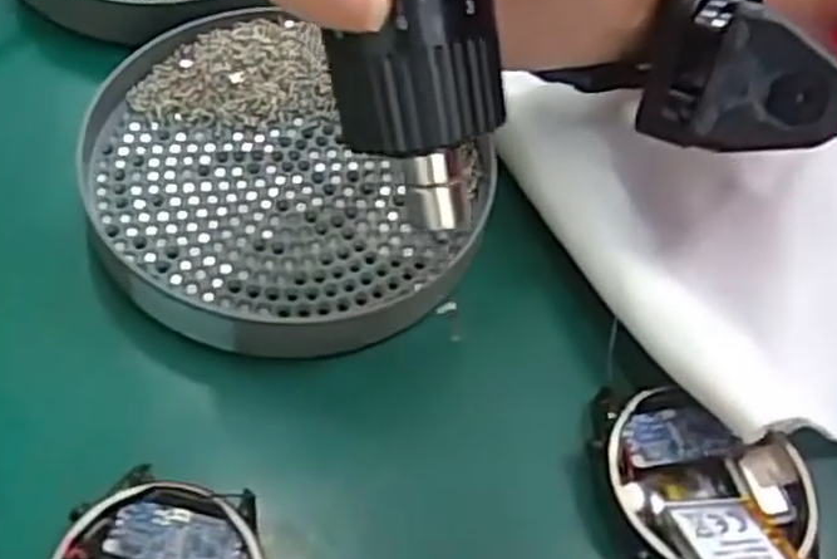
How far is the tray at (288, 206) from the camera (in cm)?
24.1
